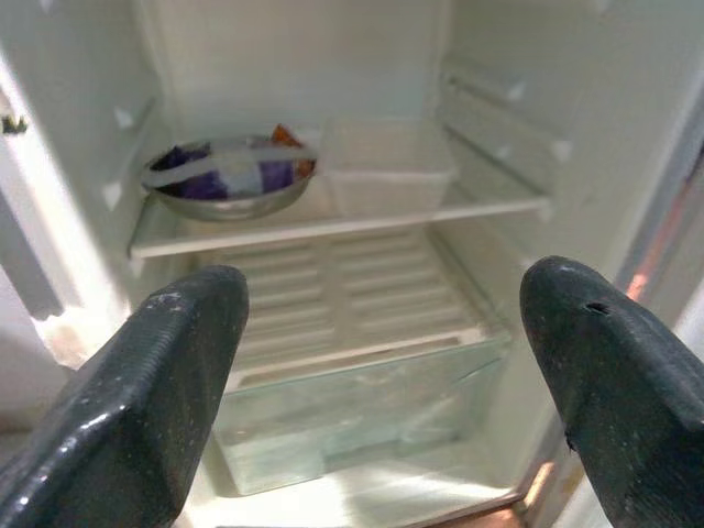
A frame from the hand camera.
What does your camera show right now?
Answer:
It shows the inside of an open, nearly empty refrigerator, with the two dark fingers of my gripper in front.
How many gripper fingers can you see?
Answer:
I can see two gripper fingers.
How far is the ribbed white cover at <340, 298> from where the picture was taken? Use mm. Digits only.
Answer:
533
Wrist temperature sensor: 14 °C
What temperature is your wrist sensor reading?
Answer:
My wrist sensor reads 14 °C.
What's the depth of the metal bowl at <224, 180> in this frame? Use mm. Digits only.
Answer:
393
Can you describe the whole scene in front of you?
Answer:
I'm facing an open white refrigerator that is mostly empty. A metal bowl holding some purple and orange-brown items sits on the left of a shelf, and there is a clear drawer at the bottom. My two dark gripper fingers reach in from the lower left and right.
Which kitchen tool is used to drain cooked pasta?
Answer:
A colander.
